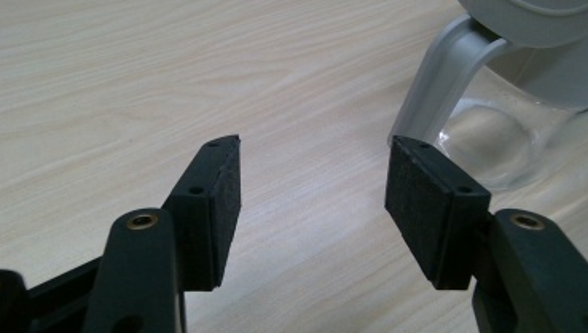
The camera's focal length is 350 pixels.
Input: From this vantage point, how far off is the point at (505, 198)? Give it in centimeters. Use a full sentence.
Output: The distance from the camera to the point at (505, 198) is 19.7 cm.
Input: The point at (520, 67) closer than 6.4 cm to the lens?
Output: no
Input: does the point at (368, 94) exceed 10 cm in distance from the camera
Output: yes
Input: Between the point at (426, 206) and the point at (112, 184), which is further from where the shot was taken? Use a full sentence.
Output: Of the point at (112, 184) and the point at (426, 206), the one farther from the camera is the point at (112, 184).
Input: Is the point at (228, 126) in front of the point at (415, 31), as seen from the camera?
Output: yes
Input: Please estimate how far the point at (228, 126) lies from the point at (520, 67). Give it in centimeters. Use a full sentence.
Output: As the crow flies, the point at (228, 126) to the point at (520, 67) is 15.8 cm.
